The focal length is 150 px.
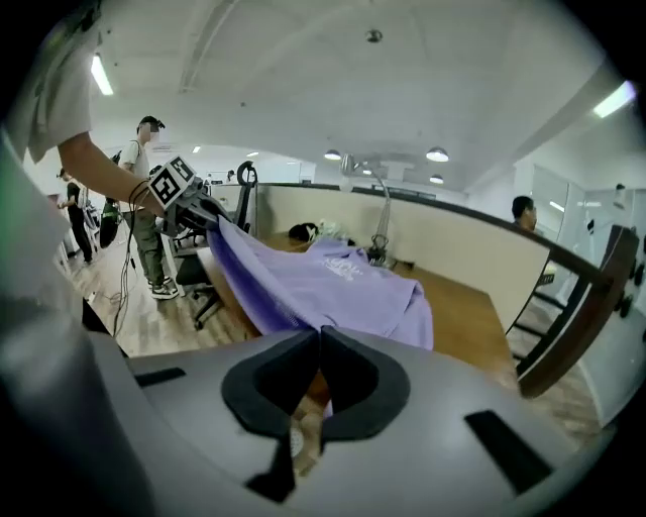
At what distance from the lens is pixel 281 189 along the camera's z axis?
1.007m

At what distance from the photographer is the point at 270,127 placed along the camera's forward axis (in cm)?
343.3

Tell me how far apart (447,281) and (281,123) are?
498.8 cm

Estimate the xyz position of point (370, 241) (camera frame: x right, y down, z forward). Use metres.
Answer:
(0.225, -0.048, 0.684)

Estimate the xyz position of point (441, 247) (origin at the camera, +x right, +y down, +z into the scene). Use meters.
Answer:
(0.459, -0.016, 0.498)

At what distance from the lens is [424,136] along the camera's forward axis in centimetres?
298.2

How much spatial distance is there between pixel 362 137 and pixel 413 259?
499.6 centimetres

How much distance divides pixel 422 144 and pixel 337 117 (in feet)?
8.186

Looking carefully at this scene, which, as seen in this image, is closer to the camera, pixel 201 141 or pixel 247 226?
pixel 247 226

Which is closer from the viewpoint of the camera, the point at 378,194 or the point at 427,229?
the point at 427,229

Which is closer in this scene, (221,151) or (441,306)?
(441,306)

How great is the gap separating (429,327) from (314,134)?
5.657 meters

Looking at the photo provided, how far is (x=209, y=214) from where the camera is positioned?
0.277m

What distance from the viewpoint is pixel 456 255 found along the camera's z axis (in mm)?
465

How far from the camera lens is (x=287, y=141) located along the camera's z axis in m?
4.164

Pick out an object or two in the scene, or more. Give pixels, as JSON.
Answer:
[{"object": "bystander", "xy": [145, 202]}]

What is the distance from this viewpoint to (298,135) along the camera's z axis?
4.084 metres

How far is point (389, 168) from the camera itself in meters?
5.183
